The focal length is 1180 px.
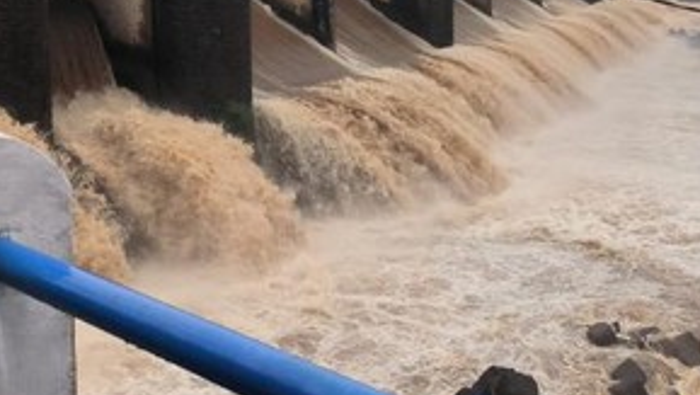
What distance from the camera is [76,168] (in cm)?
1441

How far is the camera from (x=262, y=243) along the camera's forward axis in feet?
48.6

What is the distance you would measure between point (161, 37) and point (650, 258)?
7449mm

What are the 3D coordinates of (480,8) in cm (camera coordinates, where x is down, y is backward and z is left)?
(-537, -3308, -372)

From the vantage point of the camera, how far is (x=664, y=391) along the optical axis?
1107 centimetres

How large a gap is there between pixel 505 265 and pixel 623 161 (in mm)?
7878

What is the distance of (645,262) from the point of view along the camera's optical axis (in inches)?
599

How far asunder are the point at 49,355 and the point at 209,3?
1533cm

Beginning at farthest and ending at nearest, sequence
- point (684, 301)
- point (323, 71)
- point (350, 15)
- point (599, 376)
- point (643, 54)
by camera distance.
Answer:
1. point (643, 54)
2. point (350, 15)
3. point (323, 71)
4. point (684, 301)
5. point (599, 376)

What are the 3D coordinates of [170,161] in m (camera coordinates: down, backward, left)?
(-0.46, -14.86, 2.23)

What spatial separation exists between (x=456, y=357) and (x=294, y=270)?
10.8ft

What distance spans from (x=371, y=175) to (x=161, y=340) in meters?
15.9

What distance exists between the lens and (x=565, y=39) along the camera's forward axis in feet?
106

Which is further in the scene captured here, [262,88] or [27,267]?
[262,88]

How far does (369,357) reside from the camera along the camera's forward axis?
39.5 feet

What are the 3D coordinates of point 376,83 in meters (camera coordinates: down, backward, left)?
(-1.95, -20.02, -0.46)

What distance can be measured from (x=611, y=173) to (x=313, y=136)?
6.33 metres

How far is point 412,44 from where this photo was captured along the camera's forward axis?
25477 mm

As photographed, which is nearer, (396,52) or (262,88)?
(262,88)

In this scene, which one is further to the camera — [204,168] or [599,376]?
[204,168]

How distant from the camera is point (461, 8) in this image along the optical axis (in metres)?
32.0

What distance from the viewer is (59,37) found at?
54.7ft

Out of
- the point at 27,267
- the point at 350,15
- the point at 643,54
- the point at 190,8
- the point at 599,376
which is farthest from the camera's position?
the point at 643,54
